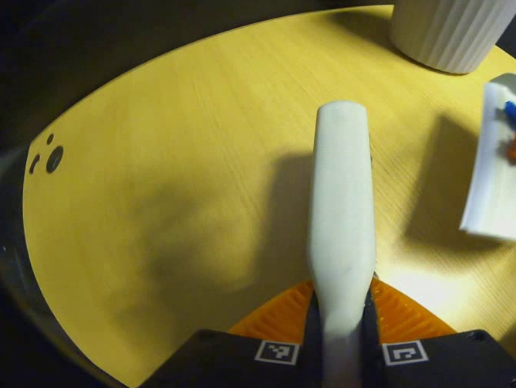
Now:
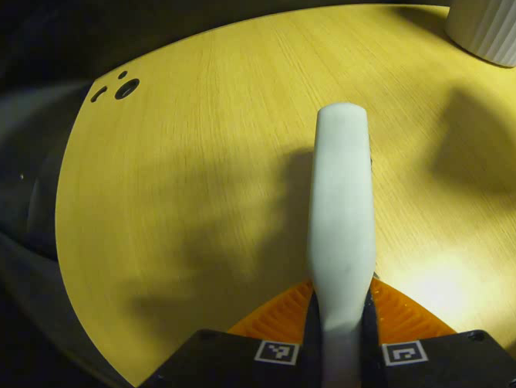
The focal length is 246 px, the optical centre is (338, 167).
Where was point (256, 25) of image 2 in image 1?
[175, 58]
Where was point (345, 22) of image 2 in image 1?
[270, 41]
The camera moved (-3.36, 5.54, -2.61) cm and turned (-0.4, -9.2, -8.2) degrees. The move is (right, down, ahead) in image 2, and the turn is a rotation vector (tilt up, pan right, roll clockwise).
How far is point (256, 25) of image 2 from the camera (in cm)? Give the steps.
In image 1: (175, 58)
Lens distortion: too large to triangulate
Estimated depth ≈ 35.1 cm
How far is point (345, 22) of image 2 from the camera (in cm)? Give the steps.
In image 1: (270, 41)
Lens distortion: too large to triangulate
Estimated depth ≈ 36.7 cm
